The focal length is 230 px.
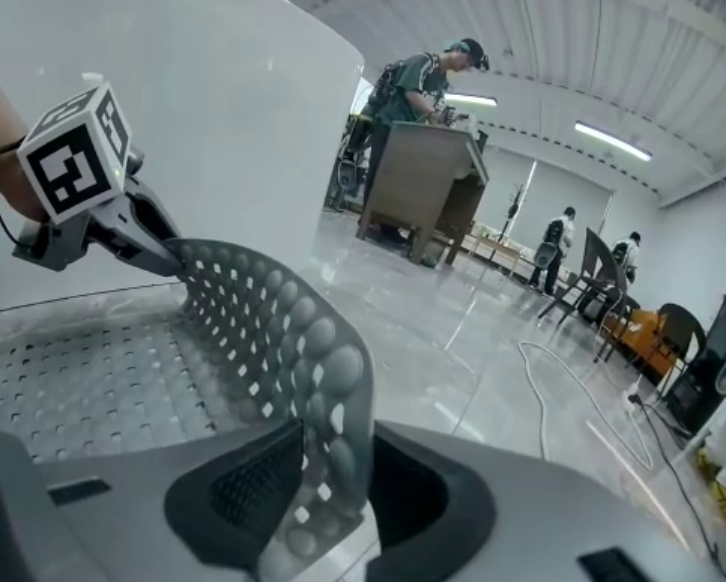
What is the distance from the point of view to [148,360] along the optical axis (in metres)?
0.186

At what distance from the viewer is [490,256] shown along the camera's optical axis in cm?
449.4

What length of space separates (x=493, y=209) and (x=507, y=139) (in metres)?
1.563

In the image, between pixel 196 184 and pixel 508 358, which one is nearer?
pixel 196 184

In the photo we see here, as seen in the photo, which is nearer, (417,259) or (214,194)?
(214,194)

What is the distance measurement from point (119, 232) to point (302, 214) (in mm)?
417

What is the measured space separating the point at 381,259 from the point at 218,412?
98.5 cm

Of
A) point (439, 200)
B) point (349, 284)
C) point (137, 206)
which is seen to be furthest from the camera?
point (439, 200)

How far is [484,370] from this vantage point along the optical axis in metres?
0.454

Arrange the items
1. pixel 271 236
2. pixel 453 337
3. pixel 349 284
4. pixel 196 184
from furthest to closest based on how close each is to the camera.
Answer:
1. pixel 349 284
2. pixel 453 337
3. pixel 271 236
4. pixel 196 184

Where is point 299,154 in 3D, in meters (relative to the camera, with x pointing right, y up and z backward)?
(-0.124, 0.291, -0.434)

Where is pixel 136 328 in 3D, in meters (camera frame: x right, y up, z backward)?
(-0.302, -0.046, -0.215)

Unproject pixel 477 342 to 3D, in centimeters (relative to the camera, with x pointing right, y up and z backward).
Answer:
(30.6, -13.1, -58.0)

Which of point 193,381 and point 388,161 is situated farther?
point 388,161

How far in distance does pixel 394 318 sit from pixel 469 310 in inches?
17.50

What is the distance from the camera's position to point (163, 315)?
25.9 centimetres

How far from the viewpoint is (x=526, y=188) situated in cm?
410.3

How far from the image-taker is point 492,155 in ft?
14.241

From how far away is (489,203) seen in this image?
15.014 ft

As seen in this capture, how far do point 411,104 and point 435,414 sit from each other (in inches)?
70.21

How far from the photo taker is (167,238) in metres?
0.208

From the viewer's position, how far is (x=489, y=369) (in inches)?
18.37

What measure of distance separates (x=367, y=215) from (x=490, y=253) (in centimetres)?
414.6
